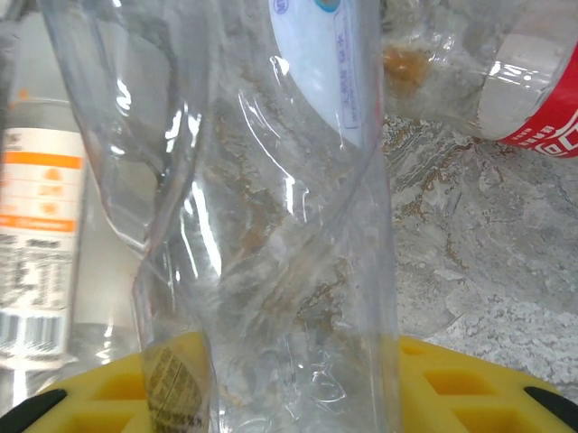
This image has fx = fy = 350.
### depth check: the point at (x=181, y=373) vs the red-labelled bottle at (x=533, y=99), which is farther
the red-labelled bottle at (x=533, y=99)

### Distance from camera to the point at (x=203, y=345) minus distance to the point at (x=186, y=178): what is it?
roughly -9 centimeters

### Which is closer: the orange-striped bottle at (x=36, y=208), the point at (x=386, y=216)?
the orange-striped bottle at (x=36, y=208)

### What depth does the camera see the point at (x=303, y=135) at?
roughly 17 centimeters

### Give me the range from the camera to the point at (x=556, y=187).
roughly 18 centimeters

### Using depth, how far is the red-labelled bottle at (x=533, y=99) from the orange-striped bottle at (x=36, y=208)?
roughly 18 centimeters

